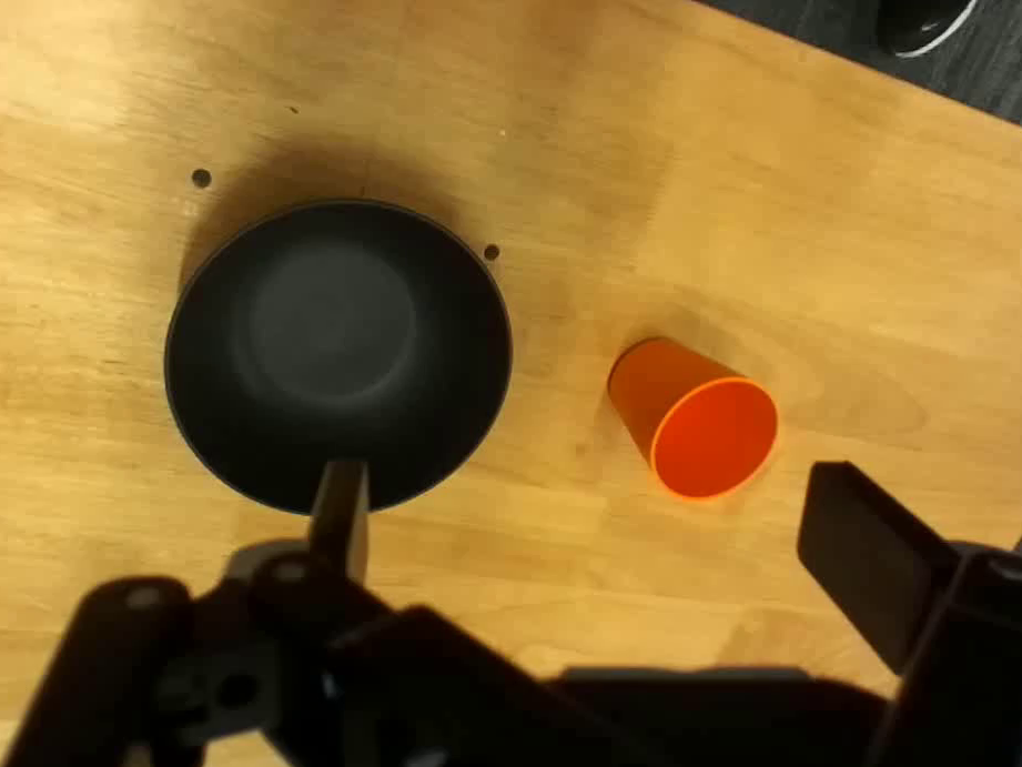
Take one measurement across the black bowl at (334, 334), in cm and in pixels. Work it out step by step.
Actual size ~ 17.6 cm
Edge pixels: (165, 366), (511, 346)
Size in pixels = sqrt((511 - 165)**2 + (366 - 346)**2) = 347 px
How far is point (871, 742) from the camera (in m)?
0.075
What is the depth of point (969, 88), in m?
1.264
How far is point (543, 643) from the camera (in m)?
0.615
